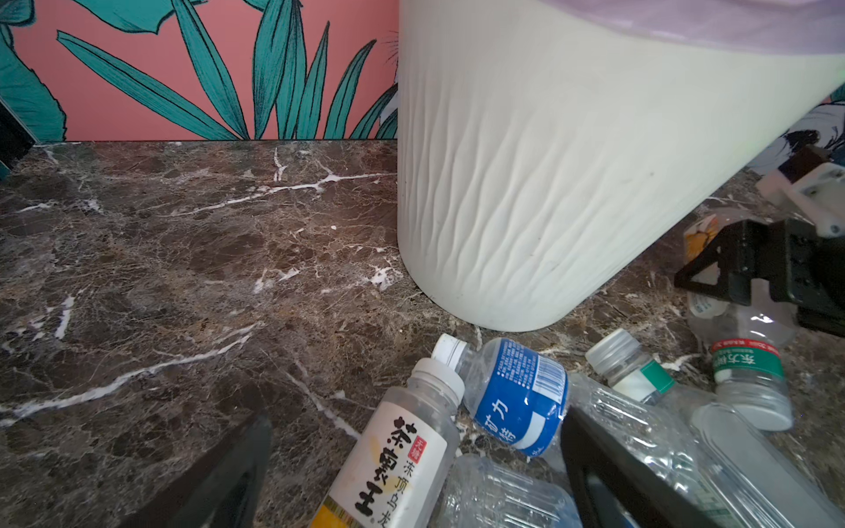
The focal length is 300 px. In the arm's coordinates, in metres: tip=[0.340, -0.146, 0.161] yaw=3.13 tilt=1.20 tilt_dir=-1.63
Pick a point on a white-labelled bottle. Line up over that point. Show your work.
White-labelled bottle: pixel (397, 460)
Spot straight below the gripper: (390, 473)
Gap right in the image ≈ 0.004 m
Gap up in the image ≈ 0.006 m
Image right, in the arm's axes = (cos(yaw), sin(yaw)) = (cos(3.13), sin(3.13)) = (-1.000, 0.012)
Image up, in the arm's axes = (-sin(yaw), cos(yaw)) = (-0.012, -1.000)
Move = gap right × image right + gap up × image up = 0.004 × (-1.000, 0.012) + 0.006 × (-0.012, -1.000) = (-0.004, -0.006) m
New position = tip + move = (0.340, -0.146) + (-0.004, -0.006) = (0.336, -0.152) m
Length of the move = √((-0.004)² + (-0.006)²) = 0.007 m
Lined up to begin with (within 0.02 m)? 0.007 < 0.02, so yes
